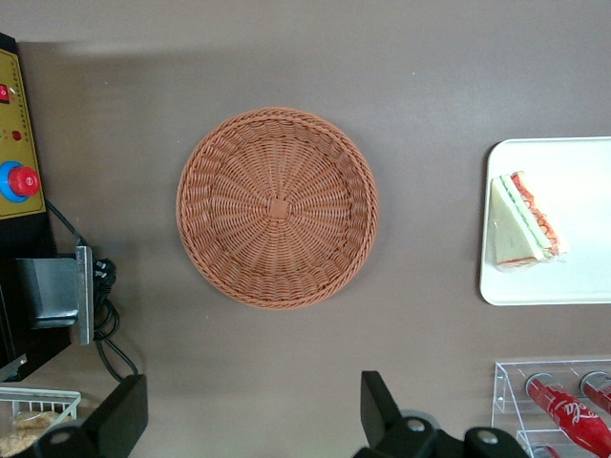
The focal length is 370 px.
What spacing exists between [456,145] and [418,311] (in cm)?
27.2

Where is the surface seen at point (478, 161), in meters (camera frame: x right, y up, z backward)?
(0.263, 0.111, -0.568)

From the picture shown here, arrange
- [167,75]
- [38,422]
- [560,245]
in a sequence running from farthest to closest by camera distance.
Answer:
[38,422]
[167,75]
[560,245]

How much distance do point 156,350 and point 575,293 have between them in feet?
2.31

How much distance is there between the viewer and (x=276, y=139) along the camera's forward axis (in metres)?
0.56

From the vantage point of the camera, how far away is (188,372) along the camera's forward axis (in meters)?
0.64

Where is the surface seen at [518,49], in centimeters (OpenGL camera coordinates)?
(30.9, 27.1, -53.9)

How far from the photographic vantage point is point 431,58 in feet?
1.78

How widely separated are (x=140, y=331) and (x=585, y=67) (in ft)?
2.65

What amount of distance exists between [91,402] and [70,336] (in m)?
0.13

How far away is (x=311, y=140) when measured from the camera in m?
0.55

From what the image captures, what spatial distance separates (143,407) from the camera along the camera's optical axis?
138mm

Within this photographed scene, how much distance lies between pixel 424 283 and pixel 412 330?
0.272 ft

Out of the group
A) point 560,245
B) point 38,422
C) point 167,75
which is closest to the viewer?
point 560,245

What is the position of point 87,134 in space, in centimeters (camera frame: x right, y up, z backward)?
(-34.2, 15.5, -56.9)

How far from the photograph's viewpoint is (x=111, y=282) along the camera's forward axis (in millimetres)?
596

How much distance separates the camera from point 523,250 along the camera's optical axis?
50.8cm

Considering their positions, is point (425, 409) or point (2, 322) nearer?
point (2, 322)

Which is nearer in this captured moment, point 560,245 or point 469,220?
point 560,245

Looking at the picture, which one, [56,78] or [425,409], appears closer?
[56,78]

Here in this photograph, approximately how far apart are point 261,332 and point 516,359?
435 millimetres

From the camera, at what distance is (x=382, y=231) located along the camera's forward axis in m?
0.59

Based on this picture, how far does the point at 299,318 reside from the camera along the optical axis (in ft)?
2.02
